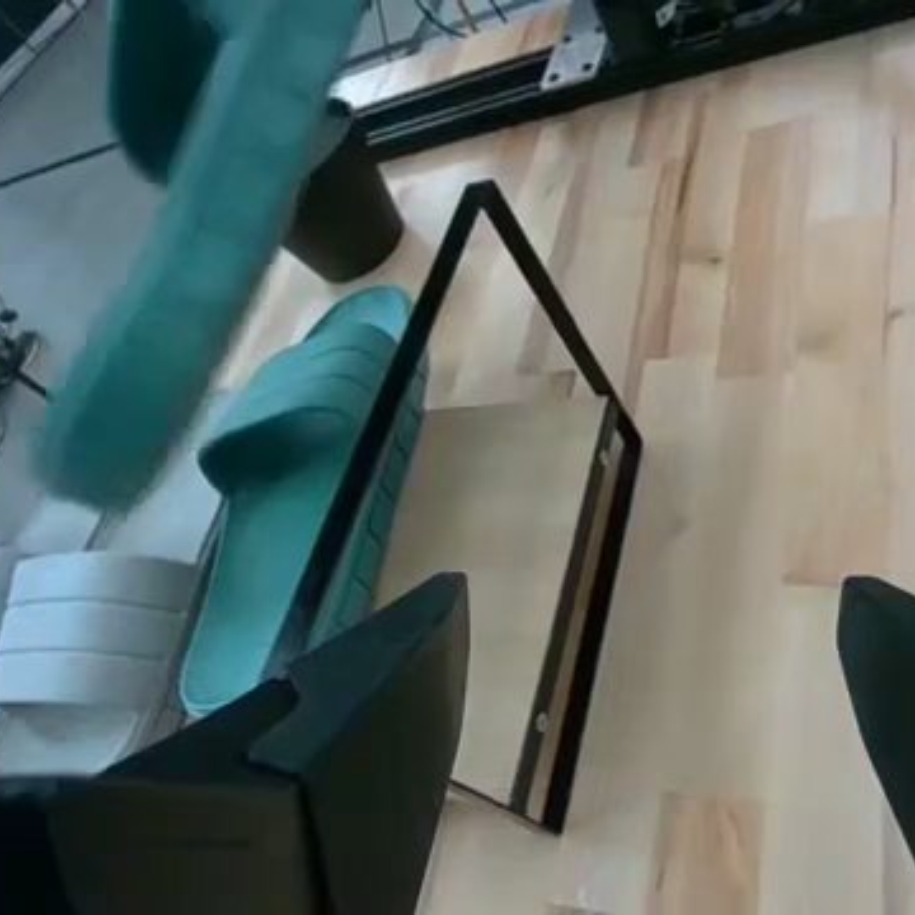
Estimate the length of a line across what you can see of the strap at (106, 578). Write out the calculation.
Real size ≈ 8.4 cm
Edges: (17, 576), (197, 582)
Size in pixels = √((197 - 17)² + (582 - 576)²) = 180 px
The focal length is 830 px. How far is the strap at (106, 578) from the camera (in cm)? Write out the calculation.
Distance from the camera = focal length · real size / size in pixels = 830 · 8.4 / 180 = 38.7 cm
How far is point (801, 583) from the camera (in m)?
0.362
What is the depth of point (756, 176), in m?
0.528
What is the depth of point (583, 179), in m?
0.603
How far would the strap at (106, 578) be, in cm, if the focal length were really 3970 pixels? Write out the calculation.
Distance from the camera = focal length · real size / size in pixels = 3970 · 8.4 / 180 = 185.3 cm
